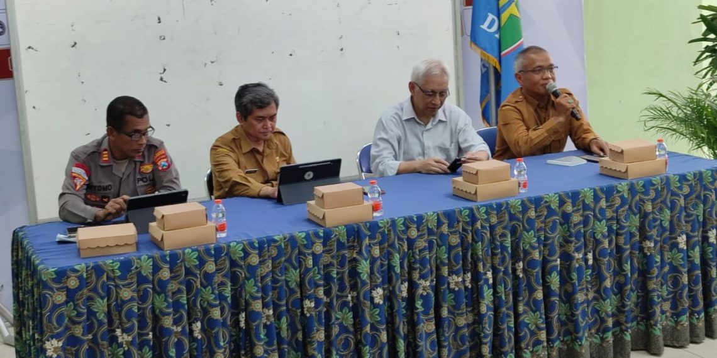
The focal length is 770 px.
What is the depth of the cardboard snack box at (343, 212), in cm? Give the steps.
Edge pixels: (307, 213), (372, 214)
Real size across the view ≈ 22.8 cm
Apparent size = √((372 - 307)² + (214 - 213)²) = 65 px
Depth = focal length × real size / apparent size = 770 × 22.8 / 65 = 270.1 cm
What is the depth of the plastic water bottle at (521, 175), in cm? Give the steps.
Edge pixels: (518, 158), (522, 193)
Real size across the view ≈ 14.1 cm
Apparent size = √((522 - 518)² + (193 - 158)²) = 35 px
Depth = focal length × real size / apparent size = 770 × 14.1 / 35 = 310.2 cm
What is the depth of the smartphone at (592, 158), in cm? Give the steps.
Edge pixels: (579, 156), (603, 158)
Real size across the view ≈ 11.6 cm
Apparent size = √((603 - 579)² + (158 - 156)²) = 24 px
Depth = focal length × real size / apparent size = 770 × 11.6 / 24 = 372.2 cm
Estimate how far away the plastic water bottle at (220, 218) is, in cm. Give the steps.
Edge pixels: (217, 199), (220, 238)
Real size across the view ≈ 13.3 cm
Apparent size = √((220 - 217)² + (238 - 199)²) = 39 px
Depth = focal length × real size / apparent size = 770 × 13.3 / 39 = 262.6 cm
